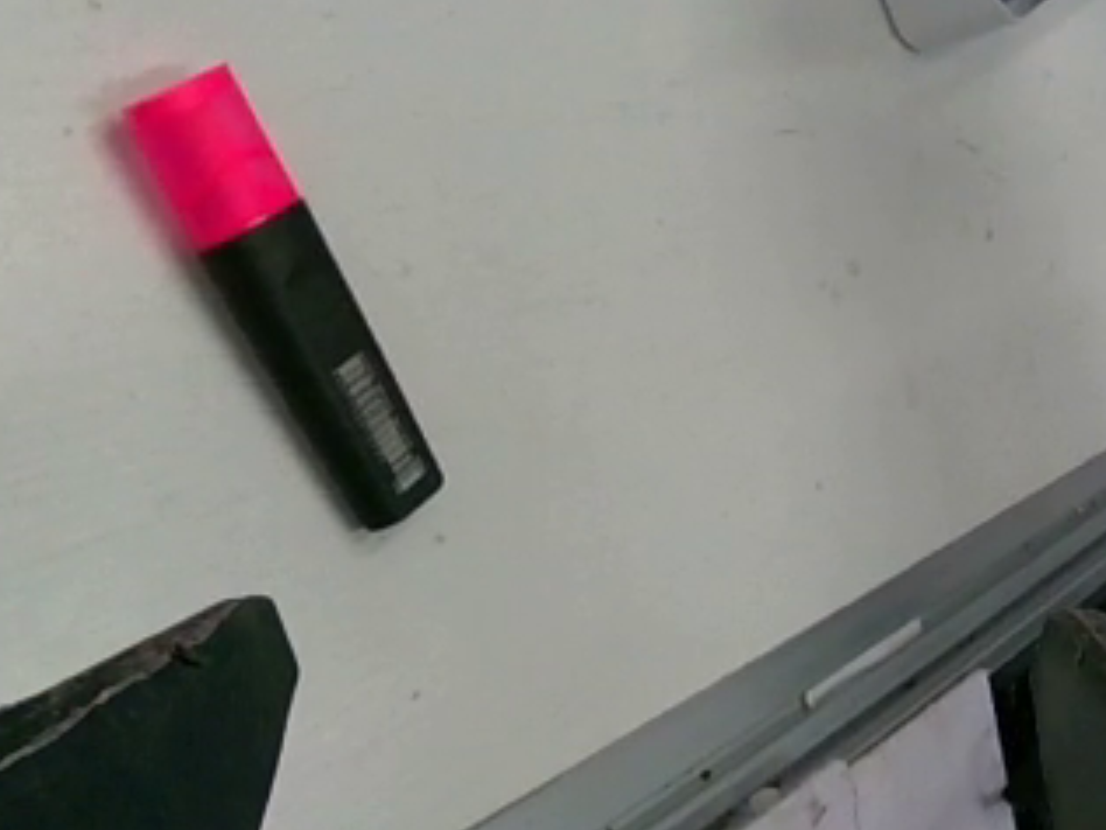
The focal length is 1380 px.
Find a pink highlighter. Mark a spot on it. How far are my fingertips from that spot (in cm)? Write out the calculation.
Where the fingertips would meet: at (655, 634), depth ~ 14.9 cm
Pink highlighter: at (229, 194), depth ~ 28.3 cm
Forward = object depth - fingertip depth = 28.3 - 14.9 = 13.4 cm
Right of the fingertips ~ -9.3 cm
Down from the fingertips ~ -7.6 cm
Total distance = sqrt(forward**2 + right**2 + down**2) = sqrt(13.4**2 + (-9.3)**2 + (-7.6)**2) = 18.0 cm
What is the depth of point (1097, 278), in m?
0.620
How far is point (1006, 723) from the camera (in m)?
0.520
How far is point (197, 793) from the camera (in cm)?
12.6
